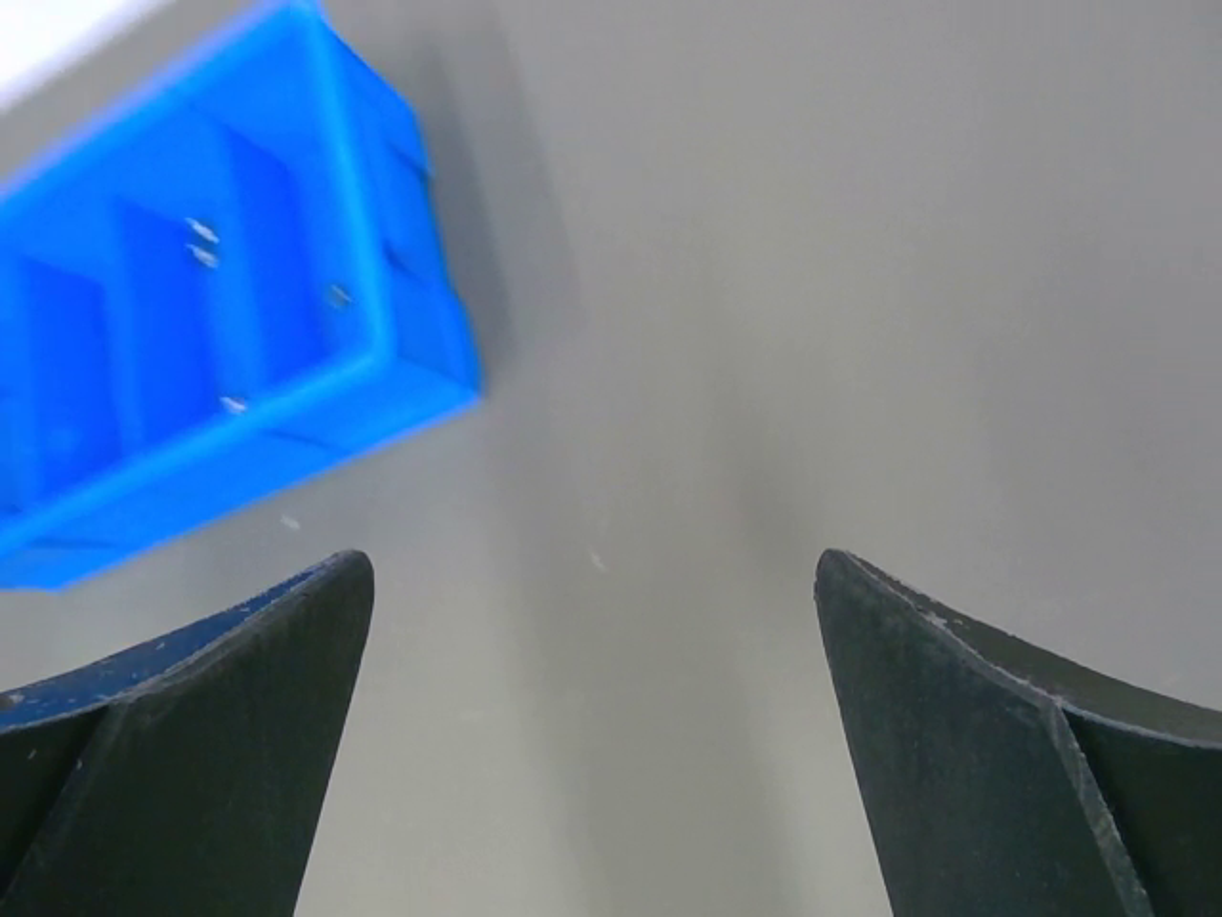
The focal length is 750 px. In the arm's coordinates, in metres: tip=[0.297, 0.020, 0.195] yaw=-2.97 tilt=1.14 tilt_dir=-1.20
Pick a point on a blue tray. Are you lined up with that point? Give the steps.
Blue tray: at (264, 234)
Where the gripper would land, going straight down: (762, 603)
Offset right in the picture ≈ -0.252 m
Offset up in the picture ≈ 0.197 m
Picture right, in the arm's axes = (cos(yaw), sin(yaw)) = (cos(-2.97), sin(-2.97)) = (-0.985, -0.171)
Picture up, in the arm's axes = (-sin(yaw), cos(yaw)) = (0.171, -0.985)
Move = offset right × picture right + offset up × picture up = -0.252 × (-0.985, -0.171) + 0.197 × (0.171, -0.985) = (0.282, -0.151) m
Target = tip + move = (0.297, 0.020) + (0.282, -0.151) = (0.579, -0.131) m
Length of the move = √(0.282² + (-0.151)²) = 0.320 m
Lined up (within 0.02 m)? 0.320 ≥ 0.02, so no
